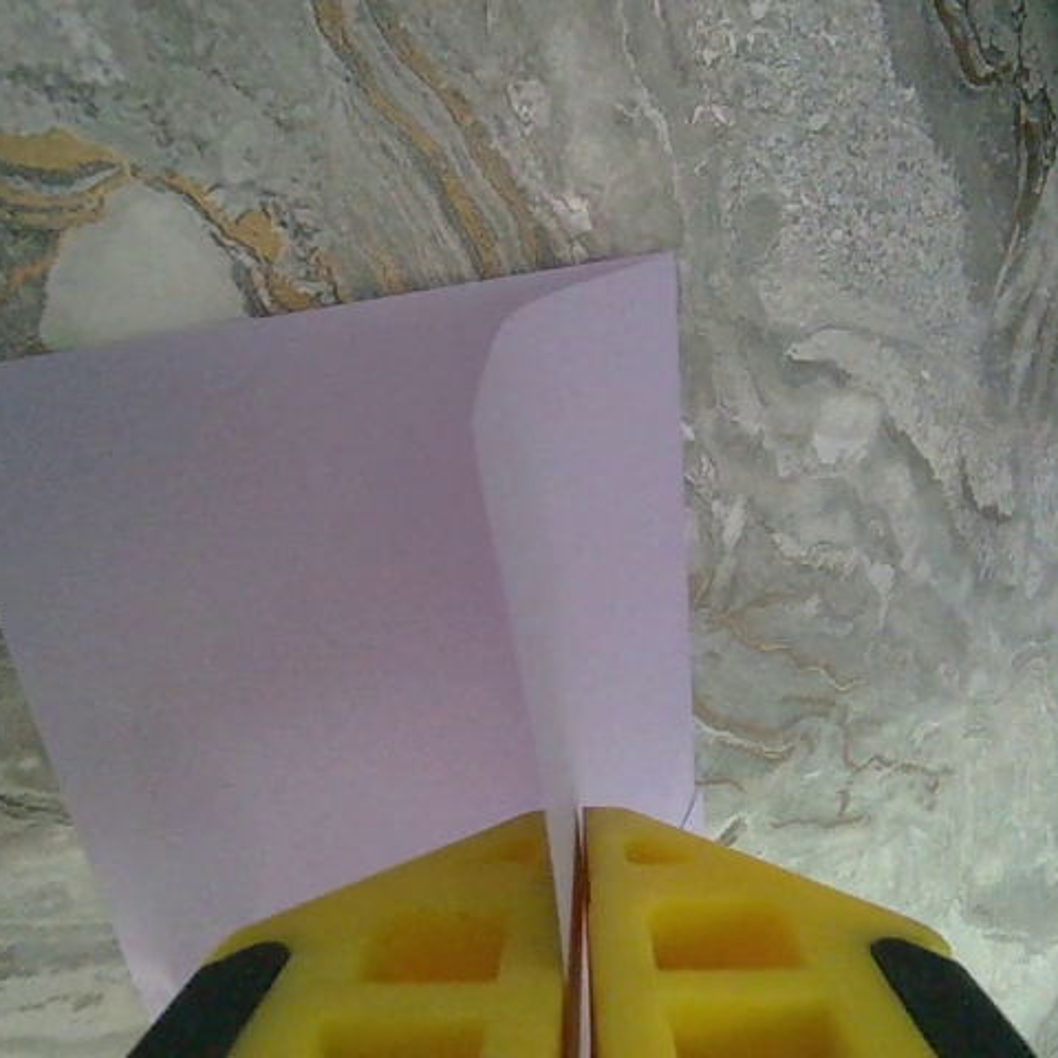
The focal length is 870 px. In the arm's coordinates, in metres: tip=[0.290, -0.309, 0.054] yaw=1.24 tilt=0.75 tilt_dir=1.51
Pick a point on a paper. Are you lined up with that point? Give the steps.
Paper: at (336, 571)
Spot straight below the gripper: (404, 735)
Offset right in the image ≈ -0.007 m
Offset up in the image ≈ 0.025 m
Image right, in the arm's axes = (cos(yaw), sin(yaw)) = (cos(1.24), sin(1.24)) = (0.325, 0.946)
Image up, in the arm's axes = (-sin(yaw), cos(yaw)) = (-0.946, 0.325)
Move = offset right × image right + offset up × image up = -0.007 × (0.325, 0.946) + 0.025 × (-0.946, 0.325) = (-0.026, 0.002) m
New position = tip + move = (0.290, -0.309) + (-0.026, 0.002) = (0.264, -0.307) m
Distance to move = √((-0.026)² + 0.002²) = 0.026 m
Lined up (within 0.02 m)? 0.026 ≥ 0.02, so no
